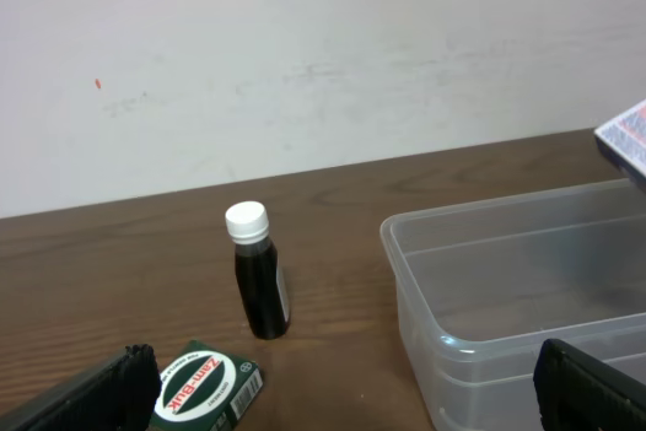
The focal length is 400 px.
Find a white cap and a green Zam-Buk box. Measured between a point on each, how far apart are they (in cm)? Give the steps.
White cap: pixel (245, 215), depth: about 29.8 cm
Green Zam-Buk box: pixel (213, 382), depth: about 27.9 cm
Gap across the image: about 11.9 cm
Depth gap = 29.8 - 27.9 = 1.9 cm
Total distance = sqrt(gap across the image^2 + depth gap^2) = sqrt(11.9^2 + 1.9^2) = 12.1 cm
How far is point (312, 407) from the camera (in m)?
0.286
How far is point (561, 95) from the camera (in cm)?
62.6
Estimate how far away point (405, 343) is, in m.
0.317
